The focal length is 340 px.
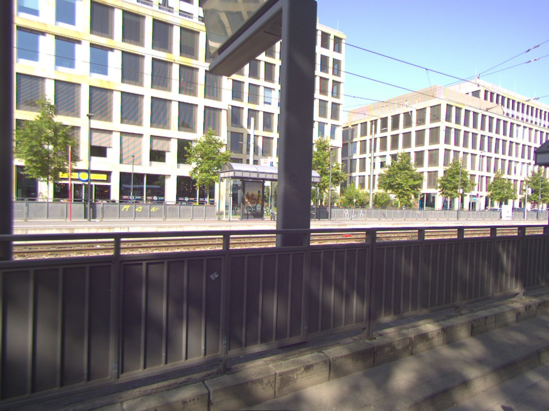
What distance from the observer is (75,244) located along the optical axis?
10173 mm

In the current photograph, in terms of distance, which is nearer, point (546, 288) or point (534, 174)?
point (546, 288)

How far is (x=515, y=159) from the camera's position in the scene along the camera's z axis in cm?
7383

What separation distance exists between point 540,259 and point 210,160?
26225 mm

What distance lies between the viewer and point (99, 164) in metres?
30.9

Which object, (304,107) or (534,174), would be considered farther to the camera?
(534,174)

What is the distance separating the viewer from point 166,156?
34.7 metres

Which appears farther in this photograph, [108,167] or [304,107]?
[108,167]

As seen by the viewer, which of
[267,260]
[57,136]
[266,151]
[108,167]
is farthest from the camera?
[266,151]

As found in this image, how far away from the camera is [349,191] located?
158 feet

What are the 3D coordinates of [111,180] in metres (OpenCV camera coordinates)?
(-15.56, -2.26, 31.57)

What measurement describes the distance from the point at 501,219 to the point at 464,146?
41093mm

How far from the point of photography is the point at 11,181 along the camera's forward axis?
27480 mm

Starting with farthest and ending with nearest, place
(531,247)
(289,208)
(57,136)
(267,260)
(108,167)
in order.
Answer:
(108,167)
(57,136)
(267,260)
(531,247)
(289,208)

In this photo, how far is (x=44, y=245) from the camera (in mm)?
9720

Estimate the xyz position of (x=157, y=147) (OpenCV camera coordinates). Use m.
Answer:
(-11.96, -5.70, 34.10)

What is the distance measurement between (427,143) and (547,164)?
57379 millimetres

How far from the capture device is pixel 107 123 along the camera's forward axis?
31.2m

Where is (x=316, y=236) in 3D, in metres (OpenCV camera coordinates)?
(1.64, 1.19, 13.52)

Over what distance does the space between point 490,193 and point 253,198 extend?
5276 cm

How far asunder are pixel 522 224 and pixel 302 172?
32.1 m

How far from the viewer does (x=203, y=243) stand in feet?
35.9

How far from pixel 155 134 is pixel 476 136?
59.4 m
